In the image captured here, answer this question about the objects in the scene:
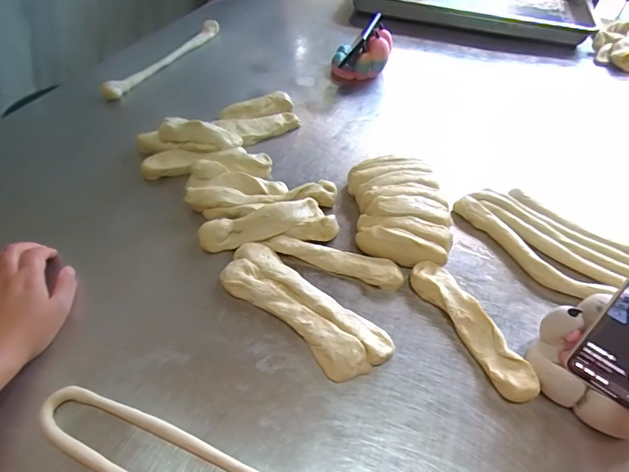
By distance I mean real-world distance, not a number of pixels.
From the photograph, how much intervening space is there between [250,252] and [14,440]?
0.274 metres

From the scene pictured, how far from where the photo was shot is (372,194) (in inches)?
20.64

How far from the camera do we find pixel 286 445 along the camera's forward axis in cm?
35.7

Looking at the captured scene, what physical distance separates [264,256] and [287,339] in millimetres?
103

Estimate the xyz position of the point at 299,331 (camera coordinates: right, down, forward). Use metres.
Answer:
(-0.016, 0.100, 0.422)

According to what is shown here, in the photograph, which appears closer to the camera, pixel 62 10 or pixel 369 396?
pixel 369 396

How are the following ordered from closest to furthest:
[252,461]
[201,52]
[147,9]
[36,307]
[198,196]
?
[252,461]
[36,307]
[198,196]
[201,52]
[147,9]

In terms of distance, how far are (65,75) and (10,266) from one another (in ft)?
2.819

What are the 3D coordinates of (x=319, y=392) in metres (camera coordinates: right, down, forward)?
(0.005, 0.150, 0.389)

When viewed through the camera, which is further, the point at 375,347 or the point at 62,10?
the point at 62,10

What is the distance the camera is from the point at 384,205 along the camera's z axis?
1.657 feet

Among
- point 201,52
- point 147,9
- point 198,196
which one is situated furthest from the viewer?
point 147,9

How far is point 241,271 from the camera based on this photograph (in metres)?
0.457

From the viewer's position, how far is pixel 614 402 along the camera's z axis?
0.367m

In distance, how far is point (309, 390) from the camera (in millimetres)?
389

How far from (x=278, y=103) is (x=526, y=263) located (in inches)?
17.68

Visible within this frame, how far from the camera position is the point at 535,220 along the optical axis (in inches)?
21.20

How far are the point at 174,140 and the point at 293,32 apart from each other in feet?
1.619

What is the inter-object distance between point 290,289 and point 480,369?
0.696 ft

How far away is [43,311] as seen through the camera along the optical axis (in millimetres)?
386

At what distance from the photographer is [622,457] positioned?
359 millimetres

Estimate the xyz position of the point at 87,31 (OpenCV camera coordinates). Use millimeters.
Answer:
(-590, -530, 1060)

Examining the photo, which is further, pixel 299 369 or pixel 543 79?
pixel 543 79
